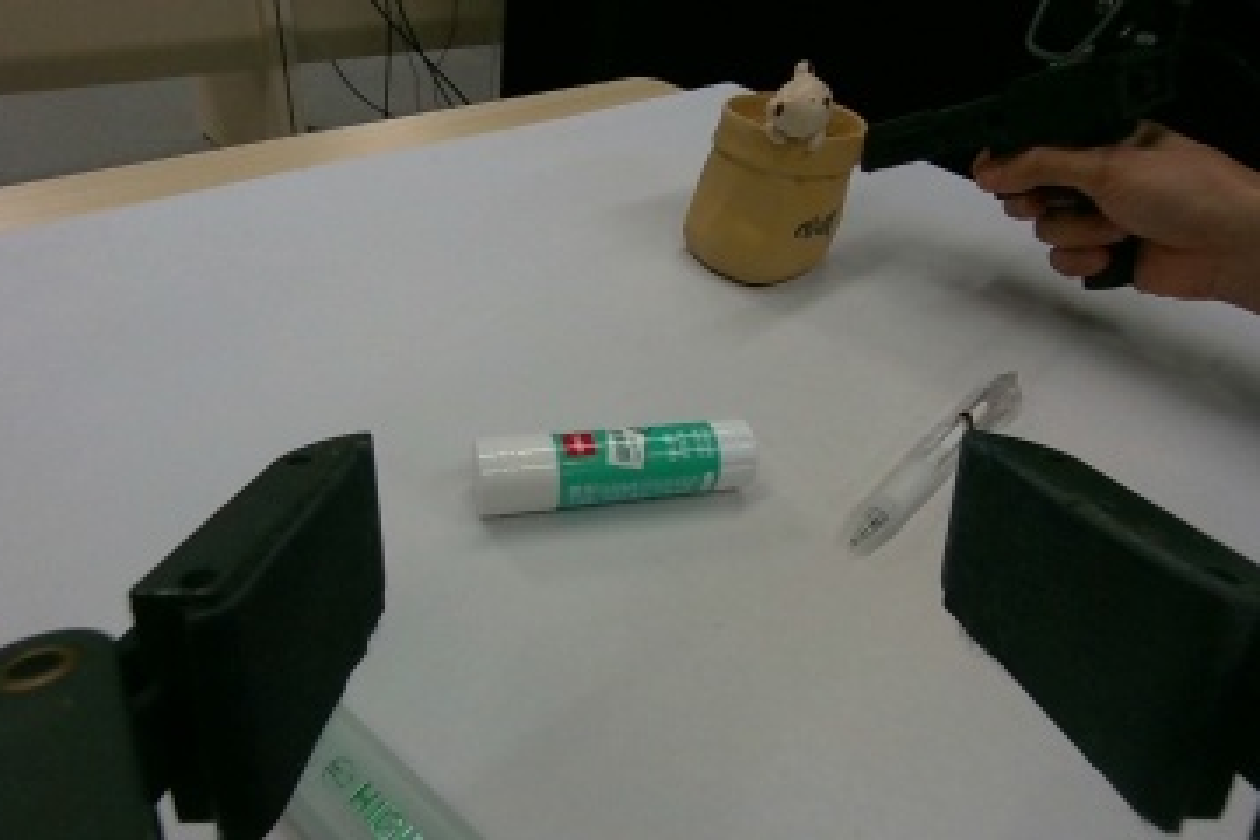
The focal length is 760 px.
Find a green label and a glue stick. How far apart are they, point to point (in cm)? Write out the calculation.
Green label: pixel (645, 463), depth ≈ 25.4 cm
Glue stick: pixel (551, 470), depth ≈ 24.6 cm
Offset in the image plane ≈ 3.1 cm
Depth offset = 25.4 - 24.6 = 0.8 cm
Total distance = √(offset in the image plane² + depth offset²) = √(3.1² + 0.8²) = 3.2 cm
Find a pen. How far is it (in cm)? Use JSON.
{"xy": [908, 488], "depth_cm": 29.3}
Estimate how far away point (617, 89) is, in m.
0.685
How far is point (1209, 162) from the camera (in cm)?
33.5
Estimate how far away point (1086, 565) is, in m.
0.075
